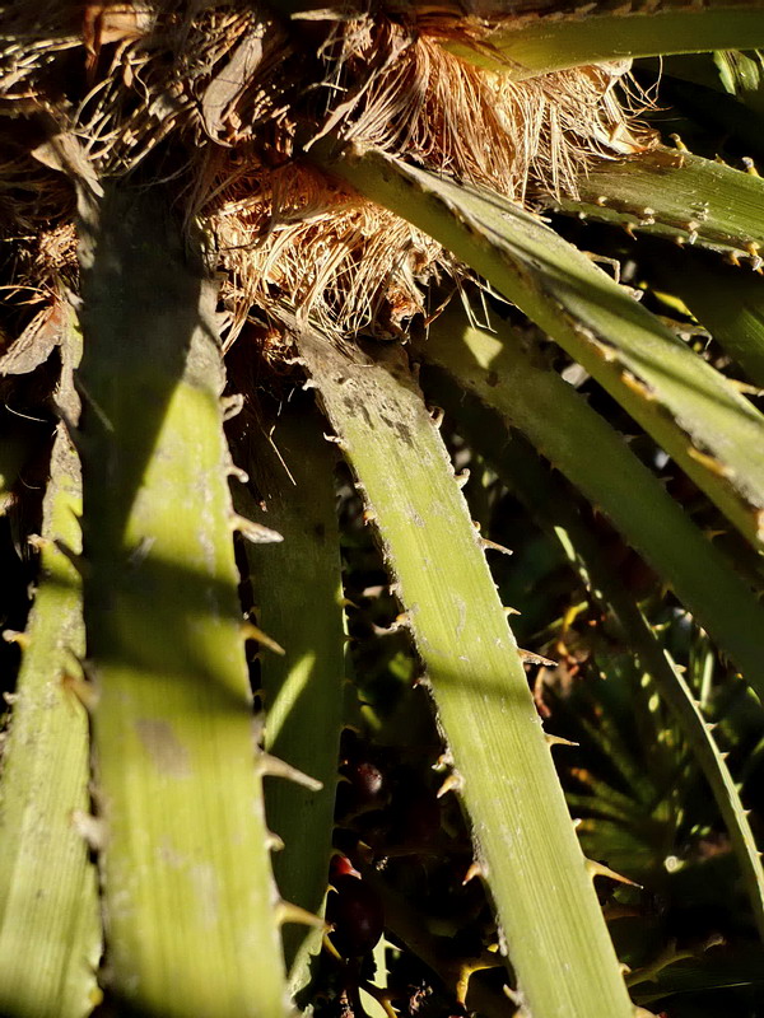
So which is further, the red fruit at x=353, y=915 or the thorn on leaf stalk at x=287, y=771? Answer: red fruit
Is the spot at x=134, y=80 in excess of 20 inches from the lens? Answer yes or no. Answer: No
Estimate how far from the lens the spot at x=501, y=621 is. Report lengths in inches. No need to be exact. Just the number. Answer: 13
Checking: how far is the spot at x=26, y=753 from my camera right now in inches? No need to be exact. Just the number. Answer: 12
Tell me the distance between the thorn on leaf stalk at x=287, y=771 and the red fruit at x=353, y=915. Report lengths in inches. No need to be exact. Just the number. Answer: 5
